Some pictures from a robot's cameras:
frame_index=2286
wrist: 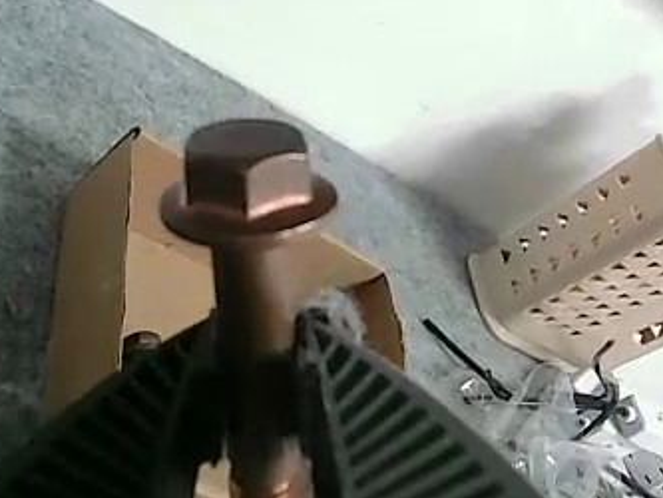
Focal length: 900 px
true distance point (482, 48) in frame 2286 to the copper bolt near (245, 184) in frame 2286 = 0.49 metres
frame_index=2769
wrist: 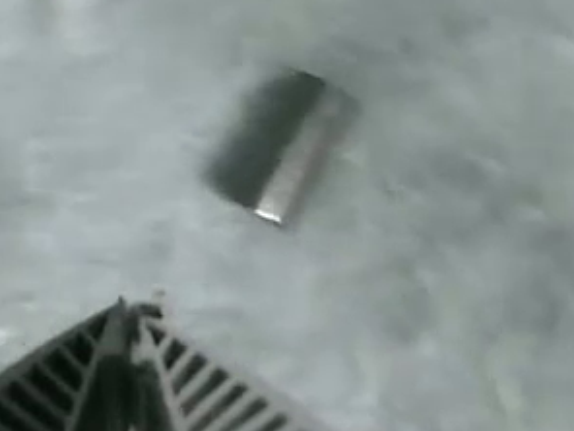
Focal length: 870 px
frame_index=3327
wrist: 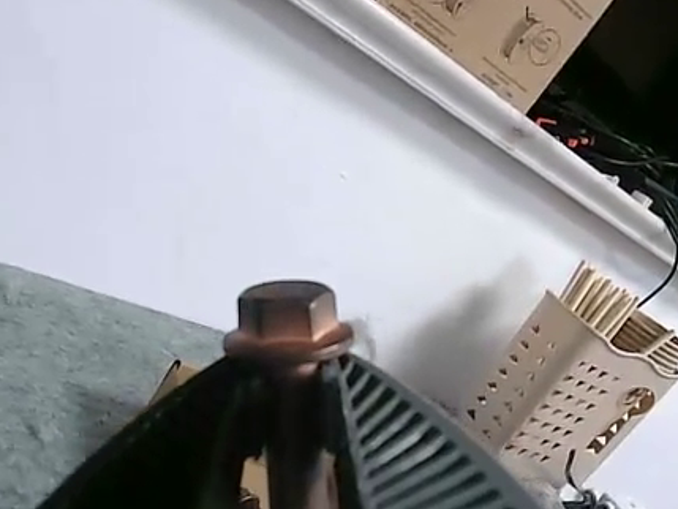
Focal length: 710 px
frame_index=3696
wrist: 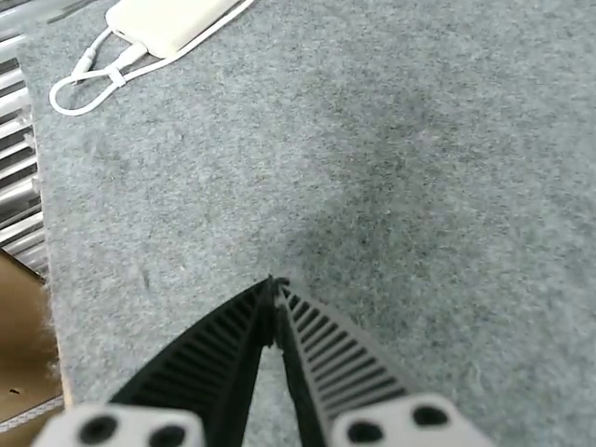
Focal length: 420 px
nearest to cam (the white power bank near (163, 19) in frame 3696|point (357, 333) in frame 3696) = point (357, 333) in frame 3696
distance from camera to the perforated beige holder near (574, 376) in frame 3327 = 0.56 metres
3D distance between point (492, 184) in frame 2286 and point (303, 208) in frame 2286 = 0.57 metres
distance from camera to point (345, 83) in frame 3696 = 0.23 metres
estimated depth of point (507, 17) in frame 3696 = 0.24 metres
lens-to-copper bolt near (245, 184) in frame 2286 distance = 0.10 metres
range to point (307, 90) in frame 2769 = 0.20 metres
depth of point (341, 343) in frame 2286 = 0.12 metres
